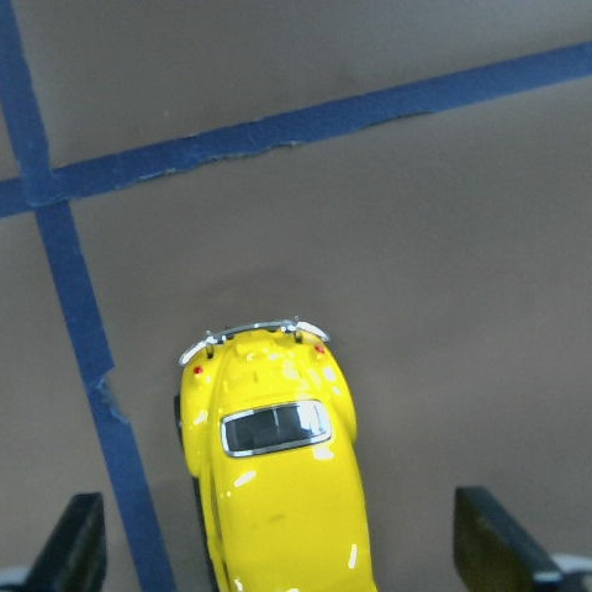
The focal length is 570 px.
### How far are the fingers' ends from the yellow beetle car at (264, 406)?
about 35 mm

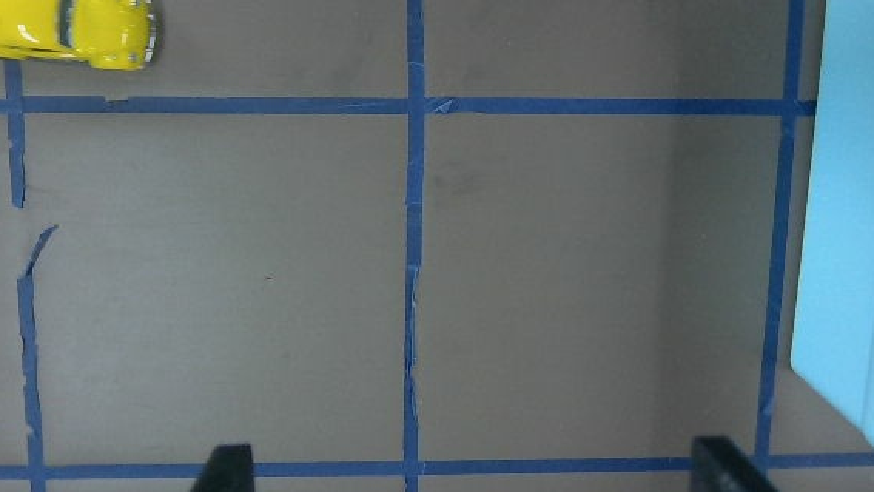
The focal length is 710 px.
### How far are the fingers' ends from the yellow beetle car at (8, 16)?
about 378 mm

